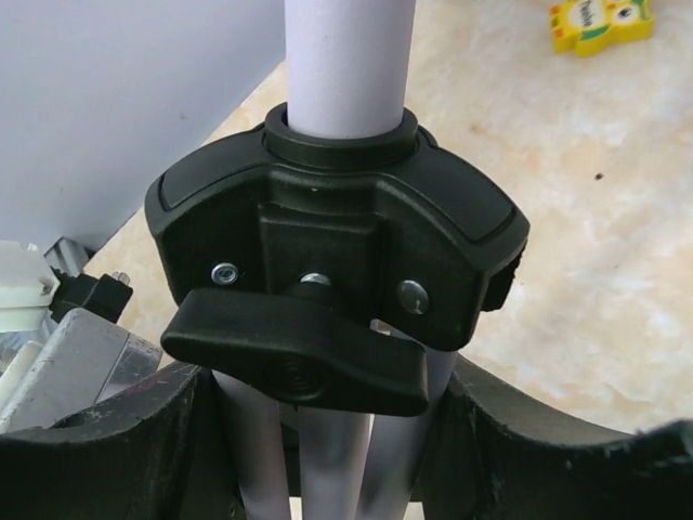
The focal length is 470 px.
[INFO] the black knob at pixel [299, 351] vs the surface at [676, 60] nearer camera: the black knob at pixel [299, 351]
[INFO] point-to-point distance the surface at [629, 128]–the surface at [474, 433]: 13.9 inches
